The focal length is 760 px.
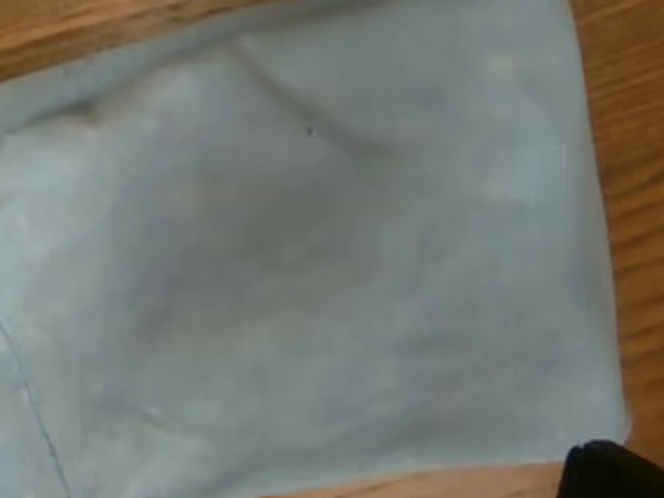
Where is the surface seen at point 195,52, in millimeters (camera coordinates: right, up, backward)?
(-39, 57, -215)

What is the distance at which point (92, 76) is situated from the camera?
8.55 inches

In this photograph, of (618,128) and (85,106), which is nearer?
(85,106)

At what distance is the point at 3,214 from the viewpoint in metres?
0.206

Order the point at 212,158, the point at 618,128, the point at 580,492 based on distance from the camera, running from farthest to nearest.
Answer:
1. the point at 618,128
2. the point at 212,158
3. the point at 580,492

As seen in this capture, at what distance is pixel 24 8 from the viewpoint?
0.707ft

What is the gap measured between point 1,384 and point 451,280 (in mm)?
139

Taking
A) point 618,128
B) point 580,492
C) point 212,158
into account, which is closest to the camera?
point 580,492

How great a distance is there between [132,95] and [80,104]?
0.81 inches

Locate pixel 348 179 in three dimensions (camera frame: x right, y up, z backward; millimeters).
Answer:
(4, 19, -215)

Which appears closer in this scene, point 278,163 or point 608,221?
point 278,163

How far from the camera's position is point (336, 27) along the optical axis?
201 mm

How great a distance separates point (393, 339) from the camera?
230 mm

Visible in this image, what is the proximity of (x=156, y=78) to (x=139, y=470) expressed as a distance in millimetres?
122

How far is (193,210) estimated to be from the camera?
214 millimetres

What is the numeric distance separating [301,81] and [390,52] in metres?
0.024

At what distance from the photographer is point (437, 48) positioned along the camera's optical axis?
7.99 inches

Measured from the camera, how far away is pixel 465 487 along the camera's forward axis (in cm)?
27.6

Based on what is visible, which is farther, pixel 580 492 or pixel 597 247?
pixel 597 247

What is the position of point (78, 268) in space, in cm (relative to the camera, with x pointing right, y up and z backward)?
(-7.4, -0.6, -21.5)

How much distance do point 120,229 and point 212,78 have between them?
51 mm

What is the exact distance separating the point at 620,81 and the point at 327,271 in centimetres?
10.1

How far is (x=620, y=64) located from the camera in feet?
0.757
